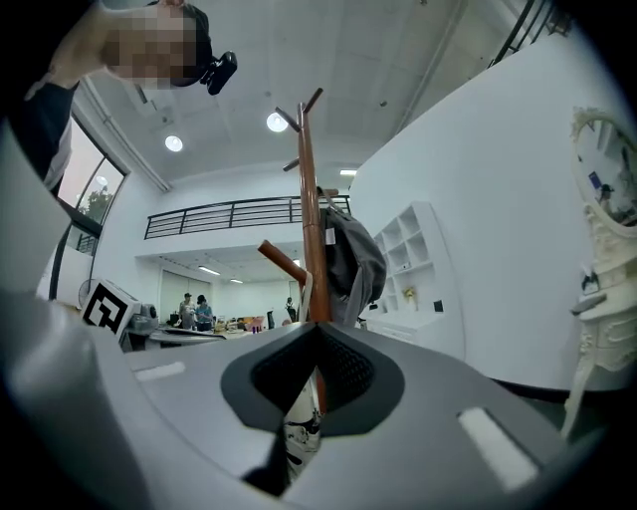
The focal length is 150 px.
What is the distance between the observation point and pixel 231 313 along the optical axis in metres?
6.342

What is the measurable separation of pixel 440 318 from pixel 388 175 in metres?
2.021

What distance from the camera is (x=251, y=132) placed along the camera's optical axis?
3.342m

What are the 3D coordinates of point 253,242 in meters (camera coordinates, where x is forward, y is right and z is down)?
(3.092, -1.425, -0.183)

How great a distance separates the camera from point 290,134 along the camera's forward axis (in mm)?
3667

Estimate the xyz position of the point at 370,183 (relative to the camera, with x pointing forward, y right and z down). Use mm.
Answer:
(2628, 972, -1272)

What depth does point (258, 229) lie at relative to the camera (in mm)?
3190

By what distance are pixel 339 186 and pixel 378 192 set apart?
368.6cm

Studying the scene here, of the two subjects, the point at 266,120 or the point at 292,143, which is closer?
the point at 266,120

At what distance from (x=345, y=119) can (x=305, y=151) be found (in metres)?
5.050

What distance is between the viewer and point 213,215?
3.312 metres

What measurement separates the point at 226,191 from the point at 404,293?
466.5 centimetres

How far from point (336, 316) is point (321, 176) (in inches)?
222.78

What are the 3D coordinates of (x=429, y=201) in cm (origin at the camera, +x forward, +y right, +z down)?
(139.4, 120.9, -54.1)

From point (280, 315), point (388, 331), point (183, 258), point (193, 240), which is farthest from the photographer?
point (280, 315)

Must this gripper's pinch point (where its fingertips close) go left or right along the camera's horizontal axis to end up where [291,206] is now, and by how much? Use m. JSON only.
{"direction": "left", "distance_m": 0.685}

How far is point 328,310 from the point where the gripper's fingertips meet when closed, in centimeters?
11.0

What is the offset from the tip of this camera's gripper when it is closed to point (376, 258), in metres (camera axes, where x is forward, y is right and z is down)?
(0.110, 0.093, -0.042)

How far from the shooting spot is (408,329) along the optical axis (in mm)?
1047

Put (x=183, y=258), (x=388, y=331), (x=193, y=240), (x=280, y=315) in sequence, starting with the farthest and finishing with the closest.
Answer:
(x=280, y=315) → (x=183, y=258) → (x=193, y=240) → (x=388, y=331)

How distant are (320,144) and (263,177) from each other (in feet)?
6.889

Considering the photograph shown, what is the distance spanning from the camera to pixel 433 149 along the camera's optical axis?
1186mm

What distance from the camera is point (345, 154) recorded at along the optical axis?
4573 millimetres

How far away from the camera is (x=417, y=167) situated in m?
1.471

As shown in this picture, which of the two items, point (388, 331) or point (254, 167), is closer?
point (388, 331)

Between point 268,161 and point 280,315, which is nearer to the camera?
point 268,161

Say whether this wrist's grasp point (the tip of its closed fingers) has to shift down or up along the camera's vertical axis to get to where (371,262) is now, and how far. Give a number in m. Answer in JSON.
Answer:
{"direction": "up", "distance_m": 0.036}
